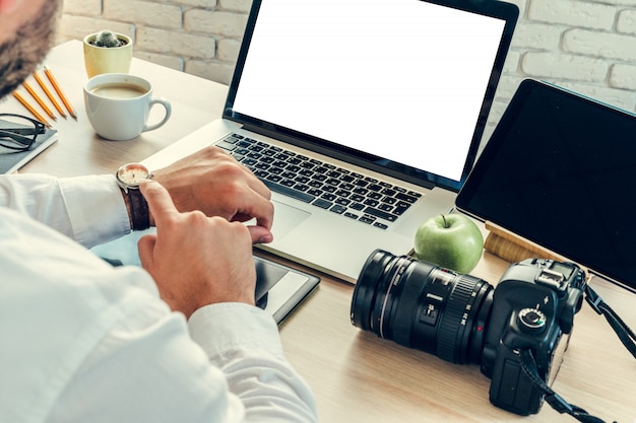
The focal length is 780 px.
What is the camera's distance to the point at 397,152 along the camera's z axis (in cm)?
119

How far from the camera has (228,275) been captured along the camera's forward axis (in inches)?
32.4

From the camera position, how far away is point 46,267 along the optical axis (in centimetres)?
50

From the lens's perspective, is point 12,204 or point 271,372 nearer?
point 271,372

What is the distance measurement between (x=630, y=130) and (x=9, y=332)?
2.38 ft

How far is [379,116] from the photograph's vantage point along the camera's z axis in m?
1.20

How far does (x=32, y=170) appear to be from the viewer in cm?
118

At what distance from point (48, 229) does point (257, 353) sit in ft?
0.89

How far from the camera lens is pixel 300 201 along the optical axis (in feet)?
3.73

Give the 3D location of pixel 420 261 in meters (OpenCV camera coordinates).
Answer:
(0.12, 0.06, 0.92)

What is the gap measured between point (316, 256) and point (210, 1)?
50.8 inches

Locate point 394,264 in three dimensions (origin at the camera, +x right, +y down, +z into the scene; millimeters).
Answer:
(89, 61, 907)

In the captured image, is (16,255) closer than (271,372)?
Yes

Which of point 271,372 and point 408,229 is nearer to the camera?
point 271,372

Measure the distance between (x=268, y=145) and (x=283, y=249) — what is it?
0.92 feet

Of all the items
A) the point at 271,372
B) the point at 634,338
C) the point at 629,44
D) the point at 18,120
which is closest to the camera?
the point at 271,372

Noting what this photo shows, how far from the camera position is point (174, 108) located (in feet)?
4.59

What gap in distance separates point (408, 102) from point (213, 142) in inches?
12.7

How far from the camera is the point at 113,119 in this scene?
1251mm

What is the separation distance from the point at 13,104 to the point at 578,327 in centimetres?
98

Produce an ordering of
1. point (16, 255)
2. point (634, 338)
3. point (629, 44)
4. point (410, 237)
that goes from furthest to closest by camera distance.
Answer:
point (629, 44) → point (410, 237) → point (634, 338) → point (16, 255)

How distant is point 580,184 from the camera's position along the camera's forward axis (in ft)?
3.08

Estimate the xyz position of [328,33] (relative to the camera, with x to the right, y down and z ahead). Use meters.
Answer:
(0.02, -0.28, 1.24)
